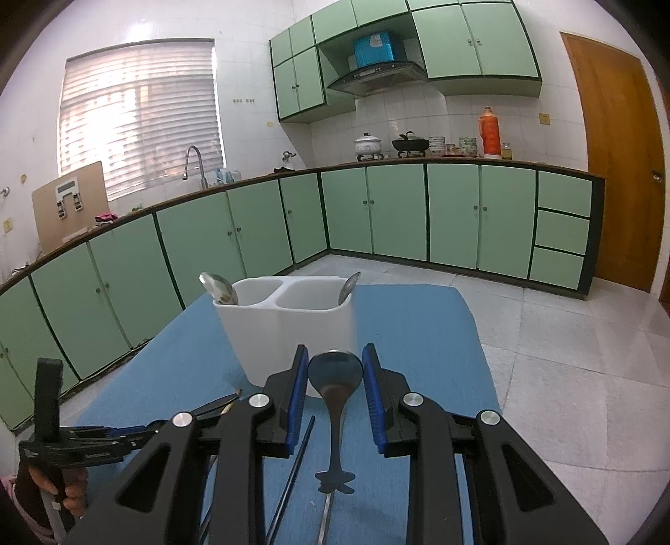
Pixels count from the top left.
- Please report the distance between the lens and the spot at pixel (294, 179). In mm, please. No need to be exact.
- 1866 millimeters
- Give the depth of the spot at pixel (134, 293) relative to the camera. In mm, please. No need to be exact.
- 1127 millimeters
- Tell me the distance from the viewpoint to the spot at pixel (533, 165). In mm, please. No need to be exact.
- 1002 millimeters
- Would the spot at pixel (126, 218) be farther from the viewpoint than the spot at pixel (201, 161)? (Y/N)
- N
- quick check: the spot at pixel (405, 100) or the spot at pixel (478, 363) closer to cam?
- The spot at pixel (478, 363)
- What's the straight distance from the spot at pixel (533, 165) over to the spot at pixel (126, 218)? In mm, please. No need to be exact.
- 2250 millimeters
